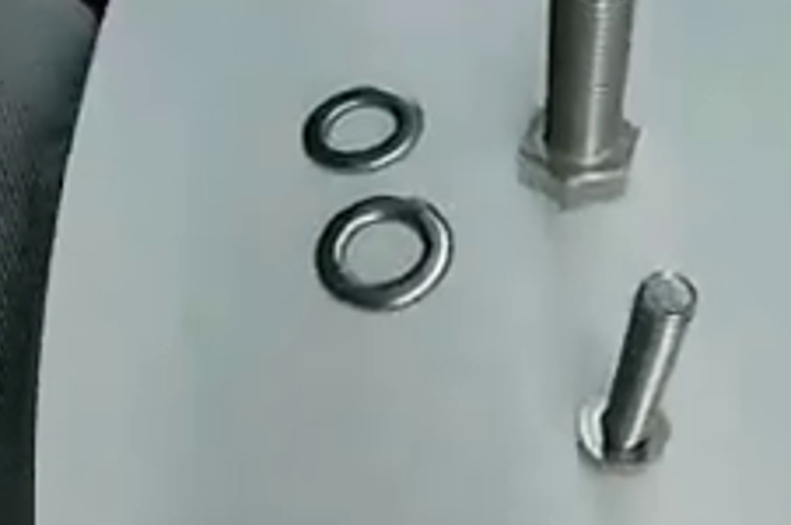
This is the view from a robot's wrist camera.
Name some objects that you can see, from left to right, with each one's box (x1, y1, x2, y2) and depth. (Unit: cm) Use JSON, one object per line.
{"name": "small metal washer", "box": [301, 84, 424, 175], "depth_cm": 21.0}
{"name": "small metal washer", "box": [315, 196, 452, 312], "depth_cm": 19.1}
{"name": "large silver bolt", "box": [578, 273, 700, 469], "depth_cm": 14.3}

